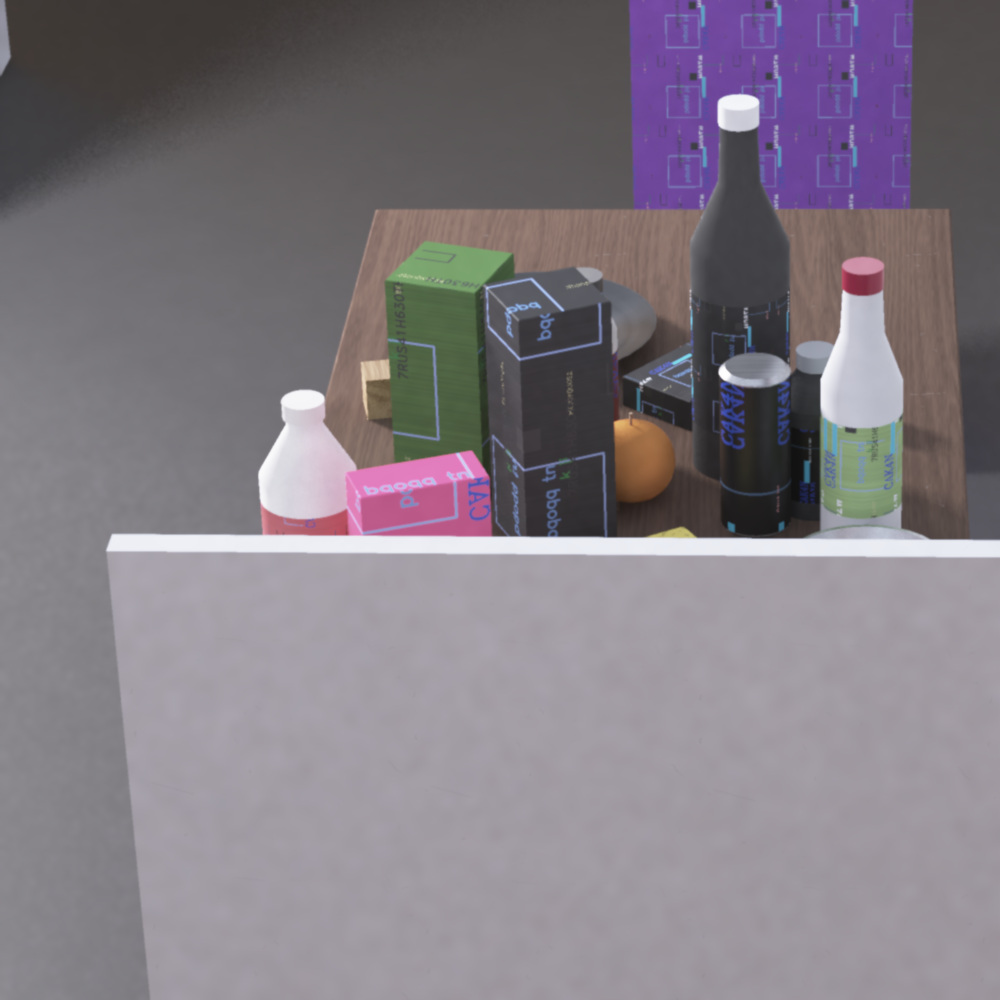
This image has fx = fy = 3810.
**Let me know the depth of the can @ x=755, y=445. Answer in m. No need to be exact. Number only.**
2.8

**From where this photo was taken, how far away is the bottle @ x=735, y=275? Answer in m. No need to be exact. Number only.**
2.9

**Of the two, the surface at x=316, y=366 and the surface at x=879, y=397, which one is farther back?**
surface at x=316, y=366

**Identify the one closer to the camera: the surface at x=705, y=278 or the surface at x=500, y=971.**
surface at x=500, y=971

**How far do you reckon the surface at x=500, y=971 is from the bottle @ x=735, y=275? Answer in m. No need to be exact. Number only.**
0.7

